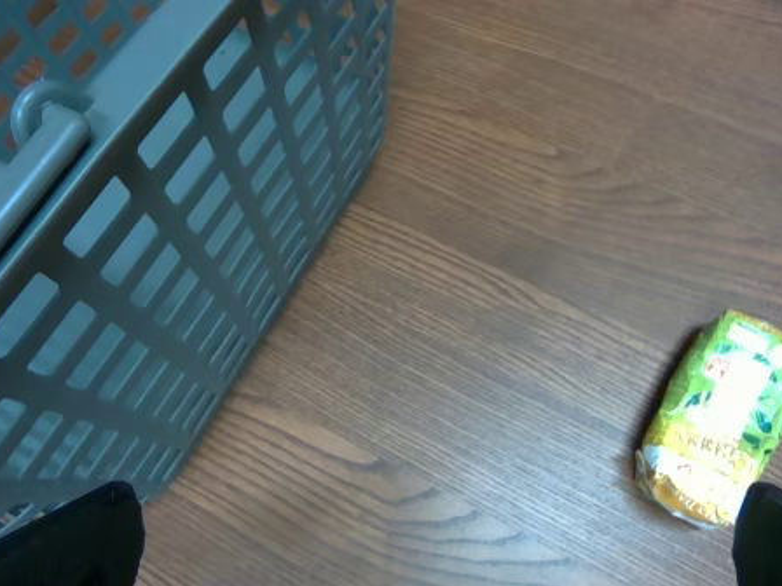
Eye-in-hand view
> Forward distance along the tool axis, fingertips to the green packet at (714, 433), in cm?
20.9cm
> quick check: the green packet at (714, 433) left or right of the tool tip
Right
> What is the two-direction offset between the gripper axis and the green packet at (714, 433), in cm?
Right: 17.5cm / down: 14.5cm
